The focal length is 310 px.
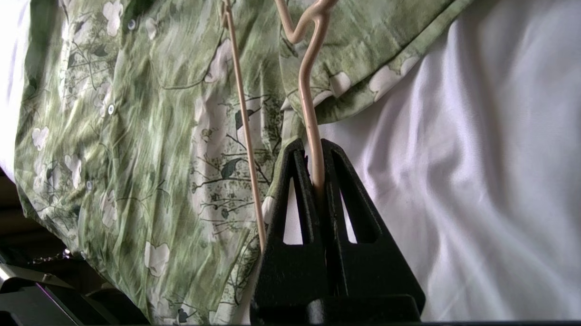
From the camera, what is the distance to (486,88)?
170 millimetres

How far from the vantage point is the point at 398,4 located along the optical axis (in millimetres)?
188

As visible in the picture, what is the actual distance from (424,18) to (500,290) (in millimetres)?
159

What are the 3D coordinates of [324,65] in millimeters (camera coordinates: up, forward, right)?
(70, 218, 25)

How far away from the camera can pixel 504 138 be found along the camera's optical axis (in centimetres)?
16.5

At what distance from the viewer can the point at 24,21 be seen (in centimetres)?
51.3

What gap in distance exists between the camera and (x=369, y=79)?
20.4 cm

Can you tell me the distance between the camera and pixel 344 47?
0.693 ft

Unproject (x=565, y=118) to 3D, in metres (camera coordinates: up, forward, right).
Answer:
(0.022, 0.152, 0.138)

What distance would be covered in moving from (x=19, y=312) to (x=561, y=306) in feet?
1.844

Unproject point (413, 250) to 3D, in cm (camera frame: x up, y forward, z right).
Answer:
(-5.4, 19.0, 7.6)

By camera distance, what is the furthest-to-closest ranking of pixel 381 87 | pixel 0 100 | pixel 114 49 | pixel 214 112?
pixel 0 100 > pixel 114 49 > pixel 214 112 > pixel 381 87

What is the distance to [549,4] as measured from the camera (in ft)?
0.511

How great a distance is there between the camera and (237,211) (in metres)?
0.265

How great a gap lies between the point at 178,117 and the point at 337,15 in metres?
0.178

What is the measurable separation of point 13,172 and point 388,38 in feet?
2.078

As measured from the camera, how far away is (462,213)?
6.89 inches

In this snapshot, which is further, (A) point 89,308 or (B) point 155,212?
(A) point 89,308

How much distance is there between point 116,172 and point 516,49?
0.384 m

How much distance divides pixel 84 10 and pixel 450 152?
0.481 meters

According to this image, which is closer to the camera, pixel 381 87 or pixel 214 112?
pixel 381 87

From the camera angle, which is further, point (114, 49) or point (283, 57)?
point (114, 49)

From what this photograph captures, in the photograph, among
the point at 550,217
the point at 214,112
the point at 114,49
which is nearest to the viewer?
the point at 550,217
